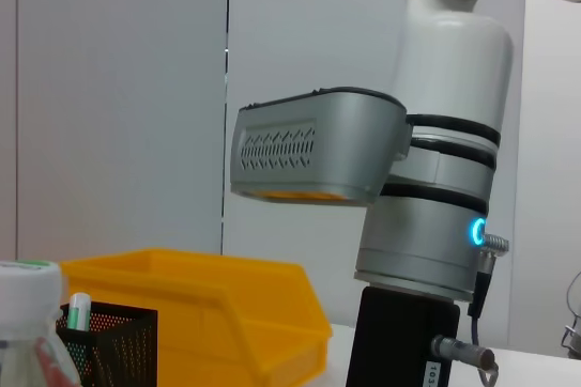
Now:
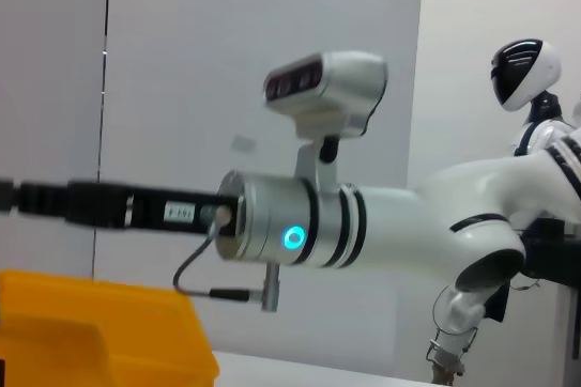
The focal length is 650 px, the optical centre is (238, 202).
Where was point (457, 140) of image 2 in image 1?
out of view
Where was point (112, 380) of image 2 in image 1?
[240, 330]
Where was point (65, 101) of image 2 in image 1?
[195, 101]
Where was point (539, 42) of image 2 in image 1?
out of view
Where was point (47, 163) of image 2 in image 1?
[181, 156]
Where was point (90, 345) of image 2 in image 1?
[221, 303]
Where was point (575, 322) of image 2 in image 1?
out of view
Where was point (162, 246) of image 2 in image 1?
[282, 228]
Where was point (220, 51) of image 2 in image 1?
[332, 47]
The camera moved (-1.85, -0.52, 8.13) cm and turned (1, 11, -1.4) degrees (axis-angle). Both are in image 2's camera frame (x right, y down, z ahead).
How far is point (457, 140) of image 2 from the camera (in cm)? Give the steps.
Match in image 1: out of view, so can't triangulate
Estimated depth ≈ 240.4 cm
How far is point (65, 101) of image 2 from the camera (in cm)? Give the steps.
Match in image 1: (195, 101)
Lens distortion: small
Corrected for the turn = (195, 101) rotated by (-1, -11, 1.4) degrees = (69, 107)
Disparity in y = 107 − 101 = 6 px, too small to triangulate
Estimated depth ≈ 78.7 cm
